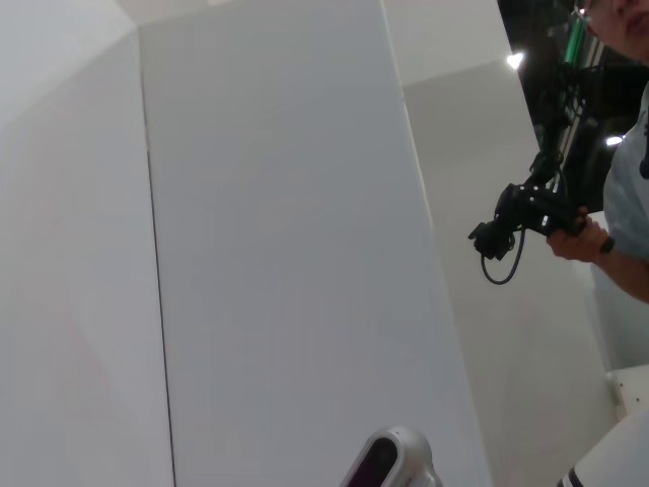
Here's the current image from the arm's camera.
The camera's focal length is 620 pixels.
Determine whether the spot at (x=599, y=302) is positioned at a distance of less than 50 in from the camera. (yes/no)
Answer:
no
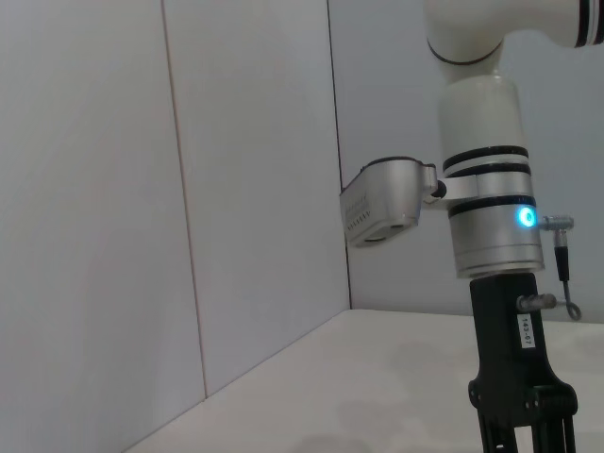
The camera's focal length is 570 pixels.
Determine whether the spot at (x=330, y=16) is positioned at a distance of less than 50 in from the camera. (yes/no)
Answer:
yes
